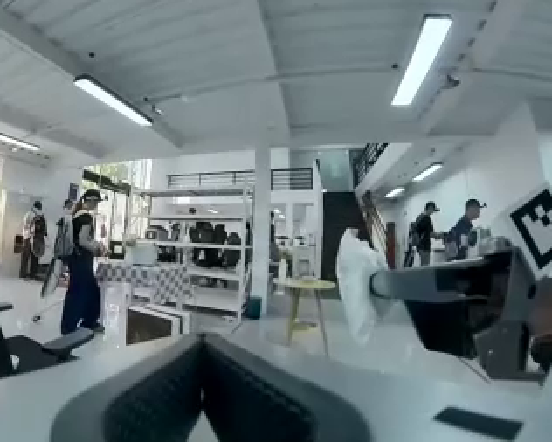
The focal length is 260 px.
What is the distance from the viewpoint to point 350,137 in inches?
159.24

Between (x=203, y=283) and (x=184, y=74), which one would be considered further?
(x=203, y=283)

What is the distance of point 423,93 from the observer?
10.249 ft

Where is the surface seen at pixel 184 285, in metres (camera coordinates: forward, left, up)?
(2.768, 0.988, -0.736)

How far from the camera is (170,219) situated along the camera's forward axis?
4001 mm

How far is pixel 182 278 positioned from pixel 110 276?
775mm

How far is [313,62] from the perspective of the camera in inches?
99.95

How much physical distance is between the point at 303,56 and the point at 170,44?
4.323ft

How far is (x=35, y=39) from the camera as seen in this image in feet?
4.552

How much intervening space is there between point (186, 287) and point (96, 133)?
3.157 meters

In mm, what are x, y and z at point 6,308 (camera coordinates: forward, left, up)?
(830, 1275, -471)

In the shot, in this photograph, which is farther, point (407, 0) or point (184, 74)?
point (184, 74)

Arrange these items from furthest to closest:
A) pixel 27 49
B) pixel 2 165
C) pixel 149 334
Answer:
pixel 2 165, pixel 27 49, pixel 149 334

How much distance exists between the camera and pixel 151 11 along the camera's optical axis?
1.606 metres

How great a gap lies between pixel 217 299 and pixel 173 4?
3596 millimetres

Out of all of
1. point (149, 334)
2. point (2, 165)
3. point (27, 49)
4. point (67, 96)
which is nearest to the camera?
point (149, 334)

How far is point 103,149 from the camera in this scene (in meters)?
4.147

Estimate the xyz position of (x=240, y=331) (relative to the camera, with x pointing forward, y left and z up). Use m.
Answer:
(3.041, 0.381, -1.320)

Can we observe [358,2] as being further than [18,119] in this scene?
No

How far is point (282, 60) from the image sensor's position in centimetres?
247.9

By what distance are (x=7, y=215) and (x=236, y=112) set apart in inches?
184.18

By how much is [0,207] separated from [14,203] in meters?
0.286

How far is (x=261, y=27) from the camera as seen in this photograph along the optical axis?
70.01 inches
